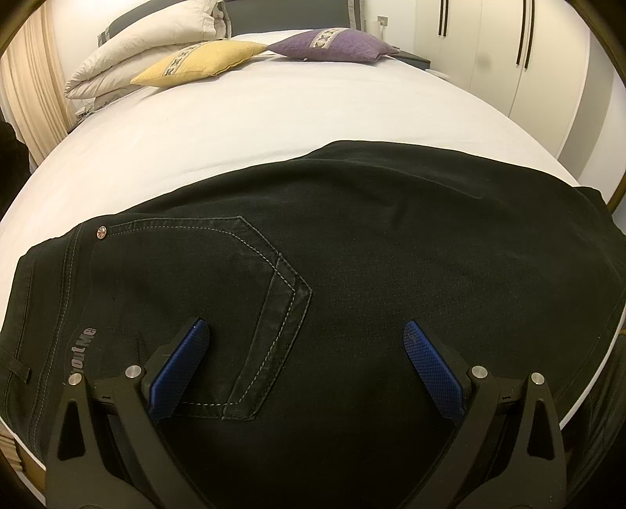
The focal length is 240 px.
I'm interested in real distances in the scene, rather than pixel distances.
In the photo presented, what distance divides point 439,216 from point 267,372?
14.3 cm

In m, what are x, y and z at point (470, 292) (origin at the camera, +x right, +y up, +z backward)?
(0.093, -0.021, -0.115)

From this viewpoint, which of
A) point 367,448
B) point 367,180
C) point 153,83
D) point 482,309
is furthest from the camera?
point 153,83

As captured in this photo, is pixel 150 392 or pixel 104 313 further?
pixel 104 313

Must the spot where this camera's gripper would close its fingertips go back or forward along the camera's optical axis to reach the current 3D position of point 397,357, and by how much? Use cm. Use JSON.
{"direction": "back", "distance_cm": 3.0}

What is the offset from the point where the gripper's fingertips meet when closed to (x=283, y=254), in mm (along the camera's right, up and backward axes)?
(-14, 35, -7)

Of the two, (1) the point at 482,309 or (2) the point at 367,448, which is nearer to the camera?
(2) the point at 367,448

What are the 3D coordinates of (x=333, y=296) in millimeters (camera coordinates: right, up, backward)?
(13, -21, -121)

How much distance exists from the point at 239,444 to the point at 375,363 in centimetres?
7.2

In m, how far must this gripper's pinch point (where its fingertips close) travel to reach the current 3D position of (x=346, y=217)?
0.067

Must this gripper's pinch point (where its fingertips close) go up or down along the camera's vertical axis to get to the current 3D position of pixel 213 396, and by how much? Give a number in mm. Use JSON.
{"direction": "down", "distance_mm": 31}

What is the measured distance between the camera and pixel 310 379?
97 mm

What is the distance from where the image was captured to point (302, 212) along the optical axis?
0.510ft

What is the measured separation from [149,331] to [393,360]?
13.0cm

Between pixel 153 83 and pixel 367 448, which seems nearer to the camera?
pixel 367 448

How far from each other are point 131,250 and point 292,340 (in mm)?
131

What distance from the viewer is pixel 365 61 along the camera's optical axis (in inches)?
24.14

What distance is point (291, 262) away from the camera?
134 millimetres

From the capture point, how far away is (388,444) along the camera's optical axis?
0.075 metres

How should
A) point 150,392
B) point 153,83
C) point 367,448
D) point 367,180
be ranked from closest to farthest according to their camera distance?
1. point 150,392
2. point 367,448
3. point 367,180
4. point 153,83

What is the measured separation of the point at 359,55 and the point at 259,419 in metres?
0.910

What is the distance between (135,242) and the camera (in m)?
0.144

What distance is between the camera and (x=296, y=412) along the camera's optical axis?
8.8cm

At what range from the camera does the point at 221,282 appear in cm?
12.9

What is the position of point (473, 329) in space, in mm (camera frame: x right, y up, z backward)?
(89, -40, -103)

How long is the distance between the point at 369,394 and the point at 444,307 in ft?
0.198

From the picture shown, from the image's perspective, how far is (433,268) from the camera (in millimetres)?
126
